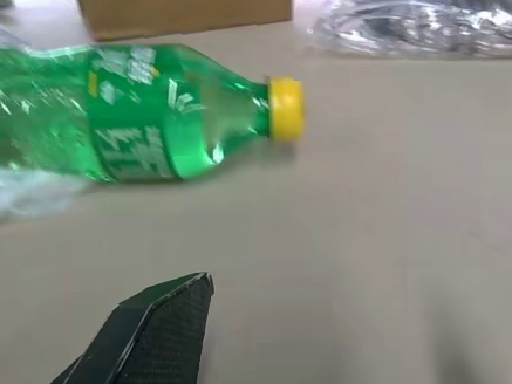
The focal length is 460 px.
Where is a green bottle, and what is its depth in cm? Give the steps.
Location: (121, 109)
Opposite edges: (130, 45), (130, 182)
Span in the image = 182 - 45 = 137 px
Physical span ≈ 5.8 cm
Depth = focal length * physical span / span in the image = 460 * 5.8 / 137 = 19.5 cm
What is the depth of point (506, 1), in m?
0.36
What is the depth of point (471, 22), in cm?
36.8
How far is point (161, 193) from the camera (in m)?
0.21
